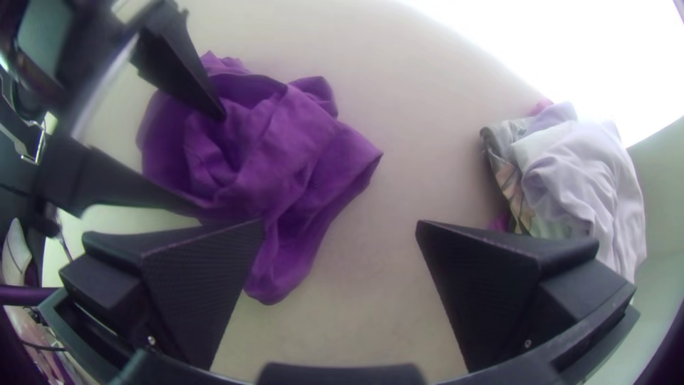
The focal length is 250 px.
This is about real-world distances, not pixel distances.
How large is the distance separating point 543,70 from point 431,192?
15.42 inches

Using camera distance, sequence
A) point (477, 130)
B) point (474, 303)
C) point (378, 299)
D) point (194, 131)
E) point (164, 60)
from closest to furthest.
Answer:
1. point (474, 303)
2. point (164, 60)
3. point (194, 131)
4. point (378, 299)
5. point (477, 130)

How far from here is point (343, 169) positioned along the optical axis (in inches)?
9.09

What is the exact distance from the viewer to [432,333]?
22.4cm

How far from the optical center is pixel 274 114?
150 mm

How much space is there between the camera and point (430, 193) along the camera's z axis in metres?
0.271

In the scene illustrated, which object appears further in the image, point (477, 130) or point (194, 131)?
point (477, 130)

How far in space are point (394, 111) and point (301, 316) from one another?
26.7cm

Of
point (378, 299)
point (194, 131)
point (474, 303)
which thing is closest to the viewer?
point (474, 303)

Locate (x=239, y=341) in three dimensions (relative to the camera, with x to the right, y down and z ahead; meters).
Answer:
(-0.122, 0.208, 0.211)

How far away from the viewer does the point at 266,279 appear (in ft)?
0.588

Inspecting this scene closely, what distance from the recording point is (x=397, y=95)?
306 millimetres

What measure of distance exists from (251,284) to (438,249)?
0.524 ft

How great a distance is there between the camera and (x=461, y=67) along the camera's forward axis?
327 mm

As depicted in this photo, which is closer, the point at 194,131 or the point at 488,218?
the point at 194,131

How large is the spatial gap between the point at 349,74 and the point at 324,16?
130 mm

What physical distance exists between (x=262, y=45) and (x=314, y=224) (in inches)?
10.55

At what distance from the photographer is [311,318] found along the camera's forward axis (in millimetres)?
227

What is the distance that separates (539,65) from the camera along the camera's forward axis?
1.148 ft

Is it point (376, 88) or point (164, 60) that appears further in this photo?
point (376, 88)

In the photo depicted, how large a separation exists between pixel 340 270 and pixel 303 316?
6.9 cm

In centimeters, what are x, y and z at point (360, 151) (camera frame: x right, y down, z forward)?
(1.7, -1.2, 23.7)

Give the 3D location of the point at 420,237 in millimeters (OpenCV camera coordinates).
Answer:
(33, 32, 98)
